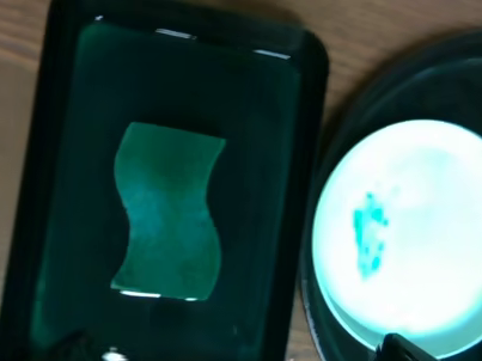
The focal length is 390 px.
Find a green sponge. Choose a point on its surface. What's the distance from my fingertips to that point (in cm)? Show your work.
Where the fingertips would meet: at (232, 353), depth ~ 9.5 cm
Green sponge: at (165, 155), depth ~ 26.3 cm
Forward = object depth - fingertip depth = 26.3 - 9.5 = 16.8 cm
Right of the fingertips ~ -4.7 cm
Down from the fingertips ~ -7.4 cm
Straight-line distance = sqrt(forward**2 + right**2 + down**2) = sqrt(16.8**2 + (-4.7)**2 + (-7.4)**2) = 18.9 cm
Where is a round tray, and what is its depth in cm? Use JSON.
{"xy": [463, 84], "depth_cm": 32.4}
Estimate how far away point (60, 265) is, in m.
0.28
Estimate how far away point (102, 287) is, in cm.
28.4
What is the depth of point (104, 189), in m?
0.28
